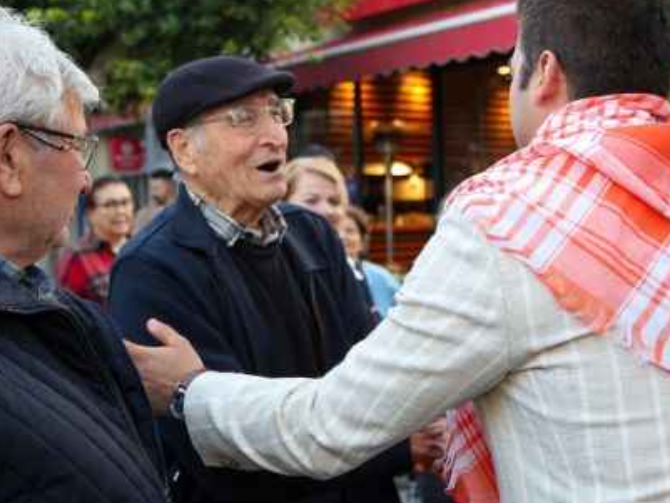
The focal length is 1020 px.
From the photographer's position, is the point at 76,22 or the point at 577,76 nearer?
the point at 577,76

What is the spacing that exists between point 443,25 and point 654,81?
8401mm

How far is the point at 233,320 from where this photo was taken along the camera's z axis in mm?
2560

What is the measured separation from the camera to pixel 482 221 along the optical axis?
1.64 metres

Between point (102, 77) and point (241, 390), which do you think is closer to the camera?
point (241, 390)

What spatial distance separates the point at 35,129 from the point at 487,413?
920 mm

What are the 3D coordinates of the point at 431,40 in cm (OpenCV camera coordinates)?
(95, -207, 993)

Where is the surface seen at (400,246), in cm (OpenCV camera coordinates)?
(78, -6, 1222)

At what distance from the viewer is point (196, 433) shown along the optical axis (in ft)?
6.68

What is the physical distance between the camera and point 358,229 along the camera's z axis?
5.81 m

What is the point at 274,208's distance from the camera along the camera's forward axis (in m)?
2.92

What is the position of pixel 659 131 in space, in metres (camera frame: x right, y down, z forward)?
(0.53, -0.20, 1.67)

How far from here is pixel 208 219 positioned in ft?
8.97

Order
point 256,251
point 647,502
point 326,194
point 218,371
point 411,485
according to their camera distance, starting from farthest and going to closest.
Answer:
point 411,485
point 326,194
point 256,251
point 218,371
point 647,502

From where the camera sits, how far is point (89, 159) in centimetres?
198

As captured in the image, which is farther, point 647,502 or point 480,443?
point 480,443

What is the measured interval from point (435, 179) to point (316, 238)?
9.02 meters

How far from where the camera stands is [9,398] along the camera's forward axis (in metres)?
1.54

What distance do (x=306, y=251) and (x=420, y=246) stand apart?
929 cm

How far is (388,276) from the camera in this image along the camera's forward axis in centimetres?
548

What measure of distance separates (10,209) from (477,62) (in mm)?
10027

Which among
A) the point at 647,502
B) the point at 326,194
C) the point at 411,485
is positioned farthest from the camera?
the point at 411,485

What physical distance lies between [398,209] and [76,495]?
10.8 m
